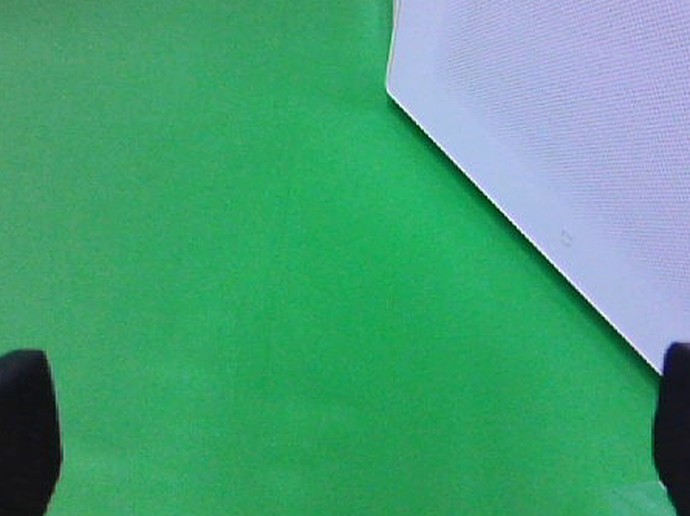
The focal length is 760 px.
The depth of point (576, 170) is 15.5 in.
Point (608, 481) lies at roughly 14.8 in from the camera.
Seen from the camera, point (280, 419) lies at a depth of 15.2 in.
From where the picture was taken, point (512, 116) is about 16.6 in away.
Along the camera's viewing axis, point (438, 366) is 16.1 in out.
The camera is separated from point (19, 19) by 22.5 in.
